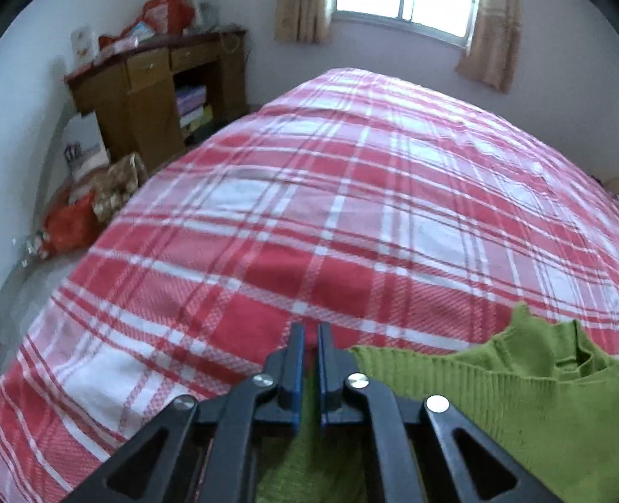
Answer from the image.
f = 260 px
- the depth at the surface at (302, 93) in m? A rough figure will do.
- That's 0.47 meters.
- the surface at (263, 351) further than 0.048 meters from cam
- yep
- Distance of the surface at (350, 460) from the lens in m? A rough figure will do.
- 0.07 meters from the camera.
- What distance is there between the surface at (302, 93) and the surface at (350, 460) in m? A rough figure will do.
- Roughly 0.57 meters in a straight line.
- The surface at (174, 188) — depth in m? A rough figure will do.
- Around 0.21 meters.
